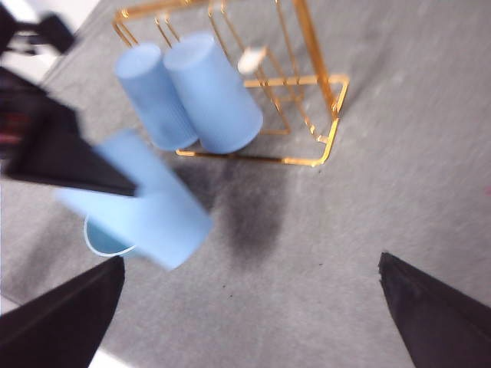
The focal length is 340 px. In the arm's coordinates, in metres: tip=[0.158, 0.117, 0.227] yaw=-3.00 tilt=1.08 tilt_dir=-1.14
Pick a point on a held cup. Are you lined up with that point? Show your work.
Held cup: at (134, 218)
Spot straight below the gripper: (374, 363)
Gap right in the image ≈ -0.115 m
Gap up in the image ≈ 0.073 m
Image right, in the arm's axes = (cos(yaw), sin(yaw)) = (cos(-3.00), sin(-3.00)) = (-0.990, -0.141)
Image up, in the arm's axes = (-sin(yaw), cos(yaw)) = (0.141, -0.990)
Move = gap right · image right + gap up · image up = -0.115 · (-0.990, -0.141) + 0.073 · (0.141, -0.990) = (0.124, -0.056) m
Target = tip + move = (0.158, 0.117) + (0.124, -0.056) = (0.282, 0.061) m
Length of the move = √(0.124² + (-0.056)²) = 0.136 m
Lined up (within 0.02 m)? 0.136 ≥ 0.02, so no
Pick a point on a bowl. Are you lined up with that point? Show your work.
Bowl: at (103, 240)
Spot straight below the gripper: (374, 363)
Gap right in the image ≈ -0.277 m
Gap up in the image ≈ 0.142 m
Image right, in the arm's axes = (cos(yaw), sin(yaw)) = (cos(-3.00), sin(-3.00)) = (-0.990, -0.141)
Image up, in the arm's axes = (-sin(yaw), cos(yaw)) = (0.141, -0.990)
Move = gap right · image right + gap up · image up = -0.277 · (-0.990, -0.141) + 0.142 · (0.141, -0.990) = (0.294, -0.102) m
Target = tip + move = (0.158, 0.117) + (0.294, -0.102) = (0.452, 0.015) m
Length of the move = √(0.294² + (-0.102)²) = 0.311 m
Lined up (within 0.02 m)? 0.311 ≥ 0.02, so no
